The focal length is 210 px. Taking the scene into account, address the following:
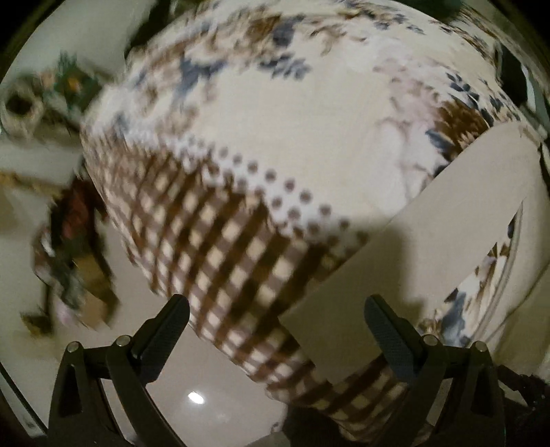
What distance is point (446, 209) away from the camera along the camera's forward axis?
6.19 inches

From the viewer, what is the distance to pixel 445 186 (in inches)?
6.31

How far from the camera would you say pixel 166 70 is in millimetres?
260

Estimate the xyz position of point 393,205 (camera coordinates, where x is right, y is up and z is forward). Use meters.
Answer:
(0.106, 0.024, 0.170)

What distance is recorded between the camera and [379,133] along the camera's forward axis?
0.180m

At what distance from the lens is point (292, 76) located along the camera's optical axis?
20.5cm

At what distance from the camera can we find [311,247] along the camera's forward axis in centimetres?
18.0

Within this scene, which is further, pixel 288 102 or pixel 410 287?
pixel 288 102

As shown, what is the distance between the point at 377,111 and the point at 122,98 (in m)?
0.471

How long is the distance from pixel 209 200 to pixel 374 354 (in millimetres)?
219

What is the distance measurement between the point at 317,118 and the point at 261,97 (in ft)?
0.239

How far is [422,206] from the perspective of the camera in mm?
163

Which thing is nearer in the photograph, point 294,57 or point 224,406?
point 294,57

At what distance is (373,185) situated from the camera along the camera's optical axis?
17.5cm

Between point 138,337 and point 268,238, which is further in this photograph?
point 268,238

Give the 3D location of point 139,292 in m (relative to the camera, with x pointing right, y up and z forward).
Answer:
(-0.666, -0.291, 0.842)

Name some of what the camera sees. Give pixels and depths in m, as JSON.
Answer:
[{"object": "floral blanket", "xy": [275, 138], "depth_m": 0.196}]

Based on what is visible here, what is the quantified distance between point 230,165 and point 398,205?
167mm
